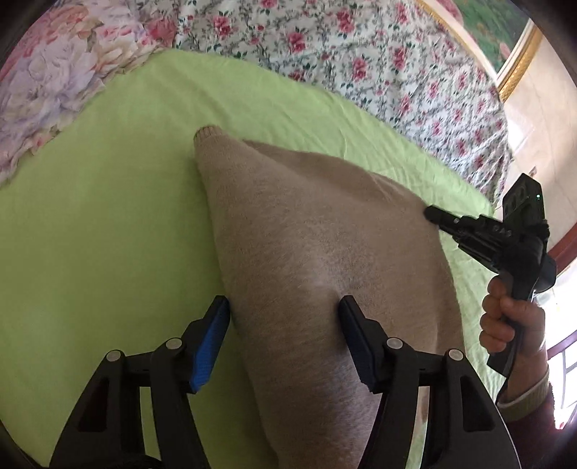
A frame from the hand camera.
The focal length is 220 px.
Q1. Estimate the distance from the camera to the surface at [113, 269]. Measure in millimeters.
A1. 129 millimetres

Q2. Quick one: the surface at [201, 125] or the green sheet at pixel [108, 217], which is farther out from the camera?
A2. the surface at [201, 125]

